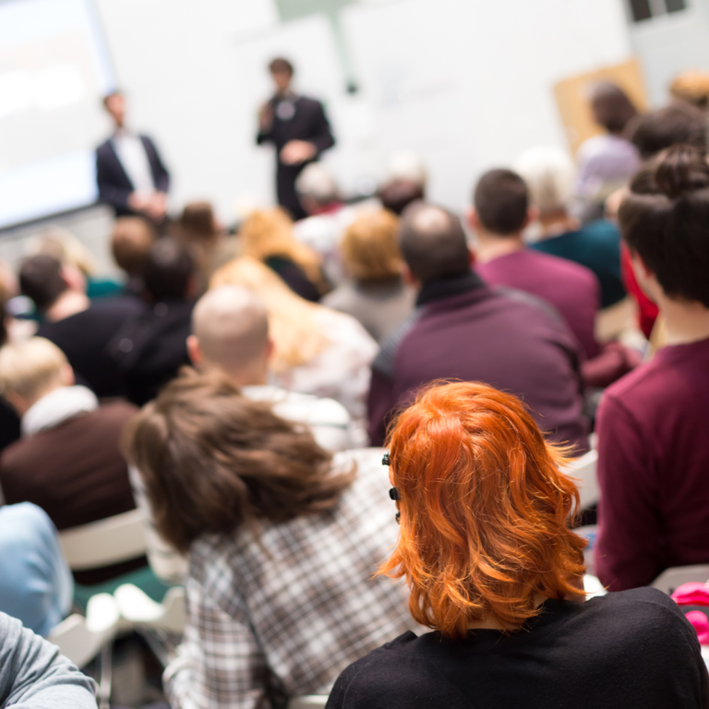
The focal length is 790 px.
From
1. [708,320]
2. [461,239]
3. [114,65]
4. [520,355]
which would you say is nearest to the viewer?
[708,320]

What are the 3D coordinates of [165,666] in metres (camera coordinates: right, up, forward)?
(-0.61, -1.00, 2.54)

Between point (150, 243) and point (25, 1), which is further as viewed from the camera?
point (25, 1)

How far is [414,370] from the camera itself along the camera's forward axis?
7.10 ft

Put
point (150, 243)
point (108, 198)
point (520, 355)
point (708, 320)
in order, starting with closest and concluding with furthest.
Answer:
1. point (708, 320)
2. point (520, 355)
3. point (150, 243)
4. point (108, 198)

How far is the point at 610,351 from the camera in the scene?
2.83m

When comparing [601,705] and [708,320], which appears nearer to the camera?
[601,705]

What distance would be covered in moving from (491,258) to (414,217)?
19.0 inches

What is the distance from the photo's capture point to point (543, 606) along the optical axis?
0.95 meters

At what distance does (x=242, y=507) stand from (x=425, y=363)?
842mm

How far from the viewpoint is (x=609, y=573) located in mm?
1466

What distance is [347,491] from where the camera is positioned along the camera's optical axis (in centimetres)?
157

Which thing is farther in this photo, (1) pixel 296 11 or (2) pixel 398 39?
(1) pixel 296 11

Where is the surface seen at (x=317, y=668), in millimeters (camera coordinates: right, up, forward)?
(-68, -575, 1447)

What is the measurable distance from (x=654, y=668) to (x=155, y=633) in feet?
5.75

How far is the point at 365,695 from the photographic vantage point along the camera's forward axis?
938 millimetres

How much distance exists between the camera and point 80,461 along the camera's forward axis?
2463 mm

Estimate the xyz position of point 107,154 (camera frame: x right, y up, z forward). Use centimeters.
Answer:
(-188, 152, 601)

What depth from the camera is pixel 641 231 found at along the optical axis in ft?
5.00

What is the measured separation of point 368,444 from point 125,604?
2.77 feet

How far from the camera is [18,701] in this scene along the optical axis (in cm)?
108

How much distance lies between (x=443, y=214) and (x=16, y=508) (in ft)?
4.90

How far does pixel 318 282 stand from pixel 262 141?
2530mm
